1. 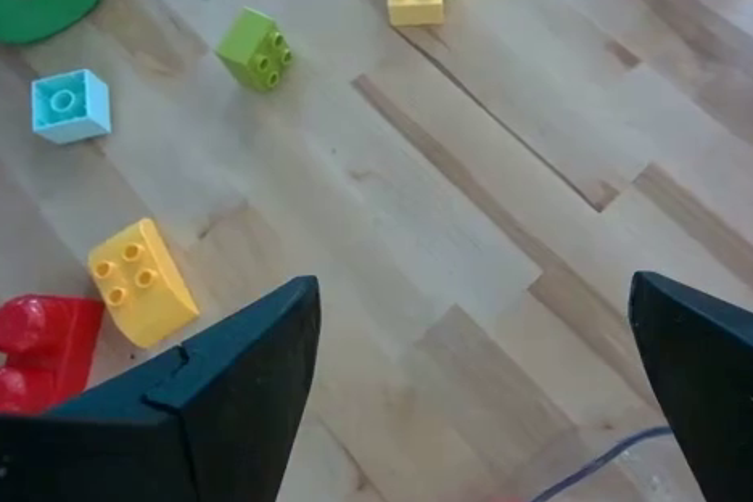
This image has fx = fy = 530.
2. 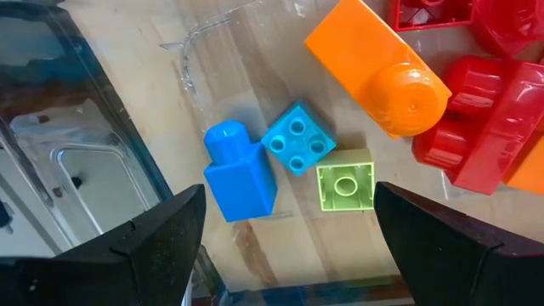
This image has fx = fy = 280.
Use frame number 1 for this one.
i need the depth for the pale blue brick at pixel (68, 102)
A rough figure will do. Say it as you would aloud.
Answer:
twelve inches
